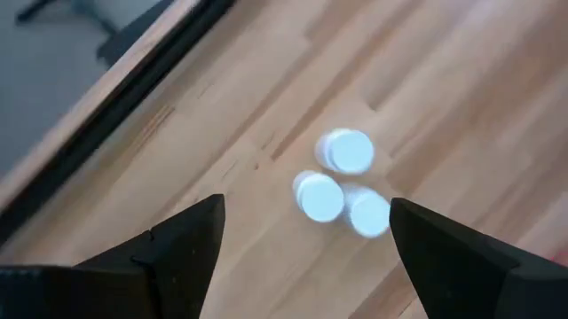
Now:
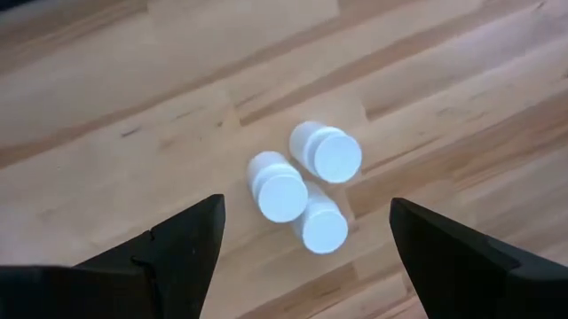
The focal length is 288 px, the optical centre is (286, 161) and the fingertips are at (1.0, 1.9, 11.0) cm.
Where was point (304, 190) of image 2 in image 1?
[337, 188]
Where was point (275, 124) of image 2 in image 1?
[299, 148]
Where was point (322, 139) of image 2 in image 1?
[333, 142]
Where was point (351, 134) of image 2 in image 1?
[359, 129]
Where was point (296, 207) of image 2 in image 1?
[336, 204]
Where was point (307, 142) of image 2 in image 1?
[325, 151]
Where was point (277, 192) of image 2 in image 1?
[314, 198]
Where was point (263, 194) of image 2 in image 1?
[304, 203]
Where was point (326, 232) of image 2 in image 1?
[372, 216]
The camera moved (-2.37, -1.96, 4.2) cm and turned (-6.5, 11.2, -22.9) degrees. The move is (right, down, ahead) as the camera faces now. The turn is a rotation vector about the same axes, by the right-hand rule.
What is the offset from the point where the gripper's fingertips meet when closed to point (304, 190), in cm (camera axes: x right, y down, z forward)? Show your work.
Match in image 1: (337, 188)
Lens distortion: small
With the camera's turn undone = (337, 188) rotated by (6.5, -11.2, 22.9) degrees = (274, 162)
Disparity in x = 274 - 304 = -30 px
Pixels from centre = 274 - 286 = -12 px
Depth = (focal length · move right - pixels from centre · move ahead) / disparity = (288 · (-2.37) - (-12) · 4.2) / (-30) = (-682.56 - (-50.4)) / (-30) = -632.16 / (-30) = 21.1 cm
Right of the camera = (x - centre x) · depth / focal length = (304 - 286) · 21.1 / 288 = 1.3 cm
Down from the camera = (y - centre y) · depth / focal length = (190 - 161) · 21.1 / 288 = 2.1 cm
Offset = (right, down, depth) - fingertips = (1.3, 2.1, 21.1) - (1.0, 1.9, 11.0) = (0.3, 0.2, 10.1) cm
If I closed now, would that point be between the fingertips? no
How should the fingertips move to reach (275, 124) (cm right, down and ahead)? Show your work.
Match in image 1: (299, 148)
Lens distortion: small
With the camera's turn undone = (299, 148) rotated by (6.5, -11.2, 22.9) degrees = (254, 110)
Disparity in x = 254 - 275 = -21 px
Pixels from centre = 254 - 286 = -32 px
Depth = (focal length · move right - pixels from centre · move ahead) / disparity = (288 · (-2.37) - (-32) · 4.2) / (-21) = (-682.56 - (-134.4)) / (-21) = -548.16 / (-21) = 26.1 cm
Right of the camera = (x - centre x) · depth / focal length = (275 - 286) · 26.1 / 288 = -1.0 cm
Down from the camera = (y - centre y) · depth / focal length = (124 - 161) · 26.1 / 288 = -3.4 cm
Offset = (right, down, depth) - fingertips = (-1.0, -3.4, 26.1) - (1.0, 1.9, 11.0) = (-2.0, -5.3, 15.1) cm
If I closed now, would that point be between the fingertips? no
